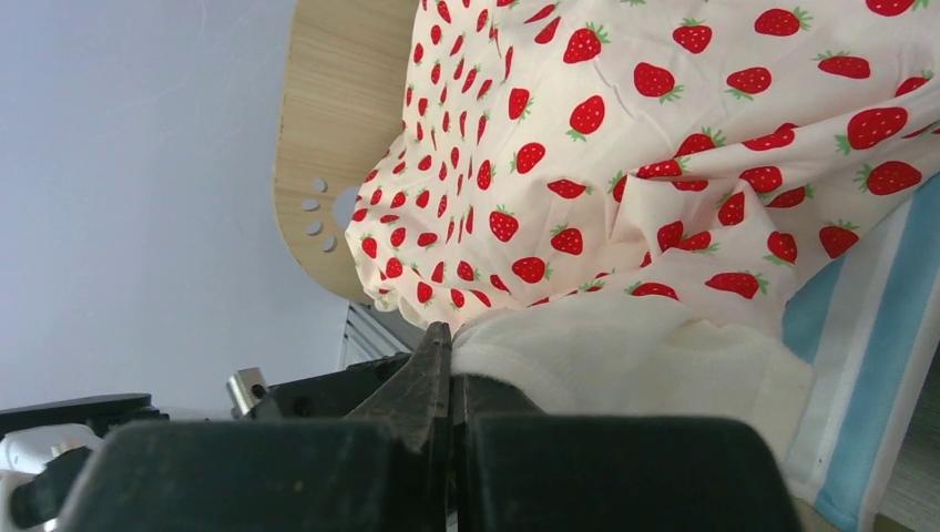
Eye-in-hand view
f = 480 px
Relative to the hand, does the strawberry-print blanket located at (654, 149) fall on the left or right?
right
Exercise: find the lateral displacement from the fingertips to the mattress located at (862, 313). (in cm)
19.0 centimetres to the right
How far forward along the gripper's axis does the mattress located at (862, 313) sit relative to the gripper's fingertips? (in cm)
4.5 centimetres
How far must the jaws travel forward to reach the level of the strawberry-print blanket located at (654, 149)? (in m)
0.081 metres
